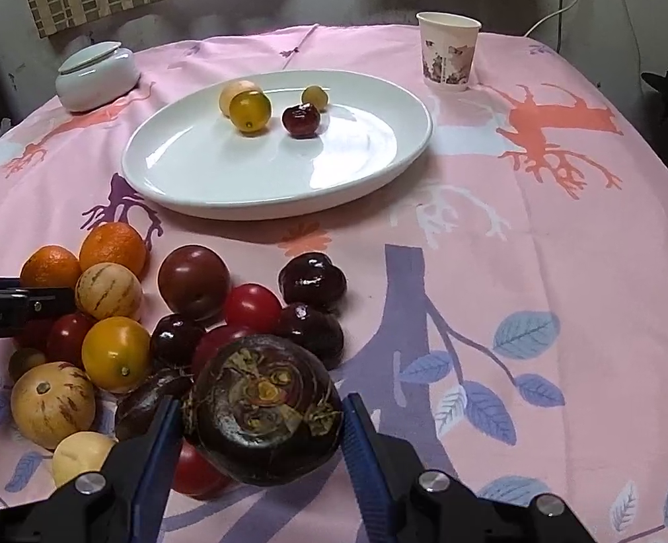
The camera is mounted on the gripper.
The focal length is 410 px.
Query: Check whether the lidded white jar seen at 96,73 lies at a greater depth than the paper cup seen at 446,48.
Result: Yep
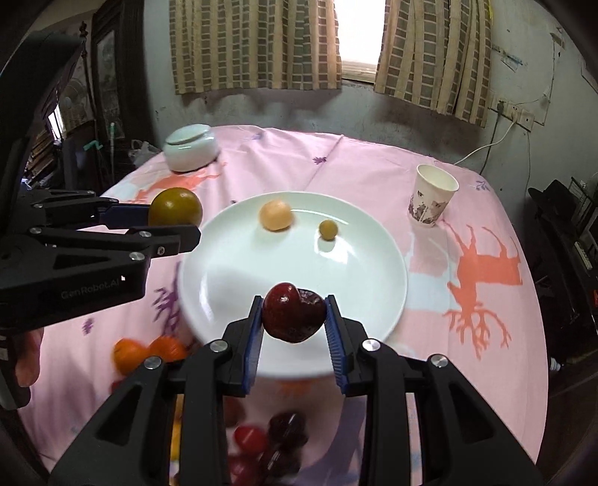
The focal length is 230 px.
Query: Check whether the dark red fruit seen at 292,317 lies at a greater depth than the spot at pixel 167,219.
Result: Nope
